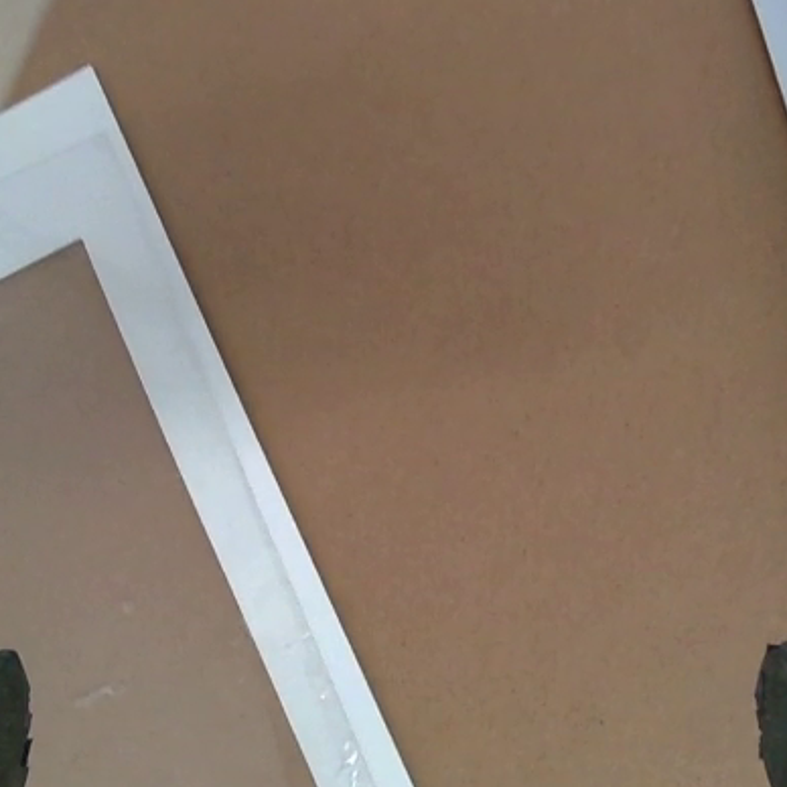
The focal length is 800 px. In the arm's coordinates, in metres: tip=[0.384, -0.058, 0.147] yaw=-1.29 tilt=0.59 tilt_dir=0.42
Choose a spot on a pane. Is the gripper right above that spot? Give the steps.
Pane: at (9, 510)
Spot straight below the gripper: (437, 592)
Offset right in the image ≈ -0.131 m
Offset up in the image ≈ 0.025 m
Image right, in the arm's axes = (cos(yaw), sin(yaw)) = (cos(-1.29), sin(-1.29)) = (0.277, -0.961)
Image up, in the arm's axes = (-sin(yaw), cos(yaw)) = (0.961, 0.277)
Move = offset right × image right + offset up × image up = -0.131 × (0.277, -0.961) + 0.025 × (0.961, 0.277) = (-0.012, 0.133) m
New position = tip + move = (0.384, -0.058) + (-0.012, 0.133) = (0.372, 0.075) m
Distance to move = √((-0.012)² + 0.133²) = 0.134 m
Lined up (within 0.02 m)? 0.134 ≥ 0.02, so no
